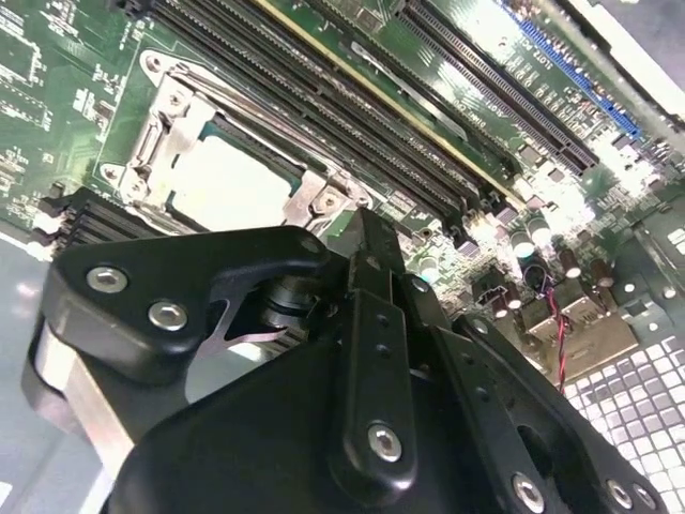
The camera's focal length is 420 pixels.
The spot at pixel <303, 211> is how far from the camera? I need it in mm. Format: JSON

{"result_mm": 181}

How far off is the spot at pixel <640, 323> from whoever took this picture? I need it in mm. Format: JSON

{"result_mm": 174}

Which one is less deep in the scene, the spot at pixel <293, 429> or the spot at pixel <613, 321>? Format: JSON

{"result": "spot at pixel <293, 429>"}

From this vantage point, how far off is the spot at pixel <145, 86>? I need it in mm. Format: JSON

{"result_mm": 159}

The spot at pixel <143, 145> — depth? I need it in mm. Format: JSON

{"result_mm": 168}

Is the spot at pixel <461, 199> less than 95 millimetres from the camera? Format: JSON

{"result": false}

